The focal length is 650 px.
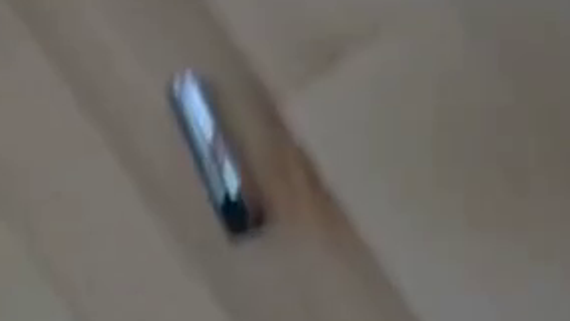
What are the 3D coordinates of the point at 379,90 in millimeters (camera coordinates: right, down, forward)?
(22, -16, 160)

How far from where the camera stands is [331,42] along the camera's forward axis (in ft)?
0.529

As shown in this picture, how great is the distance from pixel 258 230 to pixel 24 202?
75 millimetres

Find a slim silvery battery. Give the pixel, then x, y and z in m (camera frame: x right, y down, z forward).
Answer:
(210, 150), at (-0.020, -0.002, 0.170)

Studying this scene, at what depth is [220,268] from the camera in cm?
17.9

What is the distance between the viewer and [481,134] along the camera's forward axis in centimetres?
15.6

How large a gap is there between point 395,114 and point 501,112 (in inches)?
0.91

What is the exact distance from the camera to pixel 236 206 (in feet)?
0.556

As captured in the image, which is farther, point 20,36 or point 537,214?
point 20,36

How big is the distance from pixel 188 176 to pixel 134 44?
3.8cm

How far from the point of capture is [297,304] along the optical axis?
0.174 meters

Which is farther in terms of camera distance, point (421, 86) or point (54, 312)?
point (54, 312)

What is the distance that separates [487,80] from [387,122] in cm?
2.3

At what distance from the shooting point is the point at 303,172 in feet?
0.552

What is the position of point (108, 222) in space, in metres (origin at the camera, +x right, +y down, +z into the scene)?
(-0.052, 0.018, 0.185)

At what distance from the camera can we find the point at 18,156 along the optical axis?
0.190 meters

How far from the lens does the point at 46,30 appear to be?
180mm

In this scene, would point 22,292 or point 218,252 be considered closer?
point 218,252
